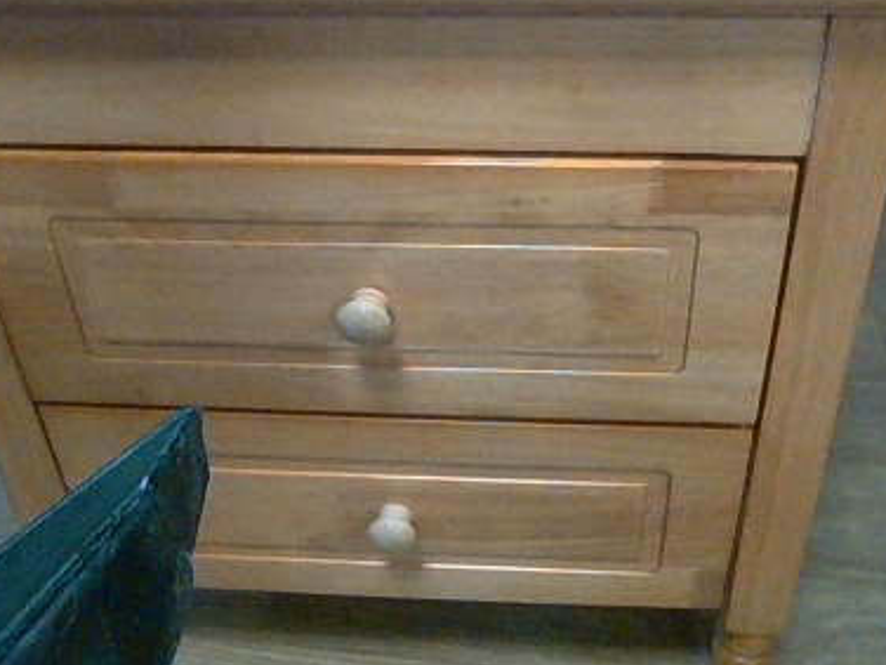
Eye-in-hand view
Prompt: Hey, is the hand aimed at the wooden nightstand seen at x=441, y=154 to within about 2 in? Answer in JSON.
Response: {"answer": false}

Prompt: How far is the fingertip position from the drawer seen at x=573, y=288 (inches)? Answer in JSON.
Response: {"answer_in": 12.8}

Prompt: In the direction the gripper is pointing, how far off is the round knob seen at x=364, y=319 (inches)? Answer in JSON.
Response: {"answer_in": 10.3}

Prompt: Determine the axial distance between the fingertips and the wooden nightstand. Give it in inches. Answer in JSON.
Response: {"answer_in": 11.2}

Prompt: Figure out whether the round knob seen at x=364, y=319 lies left or right of the hand. Answer in JSON.
Response: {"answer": "left"}

